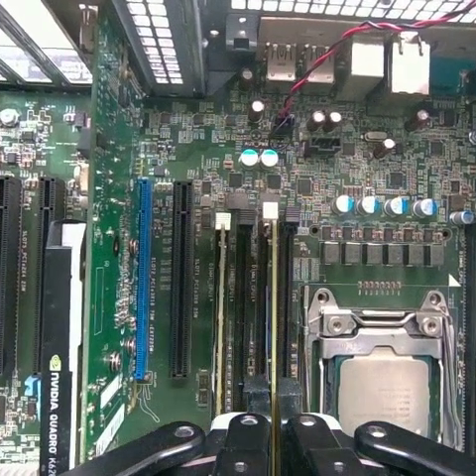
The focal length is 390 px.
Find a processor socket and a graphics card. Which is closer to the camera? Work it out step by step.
Processor socket: pixel (381, 387), depth ≈ 18.3 cm
Graphics card: pixel (58, 327), depth ≈ 11.6 cm
Compare the depths: 11.6 < 18.3
Closer to the camera: graphics card
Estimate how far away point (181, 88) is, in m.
0.18
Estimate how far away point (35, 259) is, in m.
0.18
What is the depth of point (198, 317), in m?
0.19
